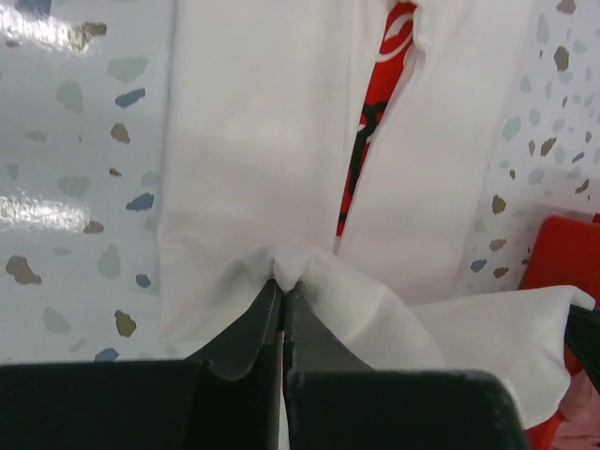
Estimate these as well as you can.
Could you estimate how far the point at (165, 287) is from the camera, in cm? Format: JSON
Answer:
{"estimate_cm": 22.6}
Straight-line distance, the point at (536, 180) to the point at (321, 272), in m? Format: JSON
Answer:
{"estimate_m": 0.277}
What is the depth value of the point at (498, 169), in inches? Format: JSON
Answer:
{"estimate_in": 12.1}
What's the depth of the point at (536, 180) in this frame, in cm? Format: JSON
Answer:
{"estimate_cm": 32.7}
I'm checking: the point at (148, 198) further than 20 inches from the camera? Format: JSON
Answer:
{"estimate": false}
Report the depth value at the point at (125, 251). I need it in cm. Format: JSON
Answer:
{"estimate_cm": 21.6}
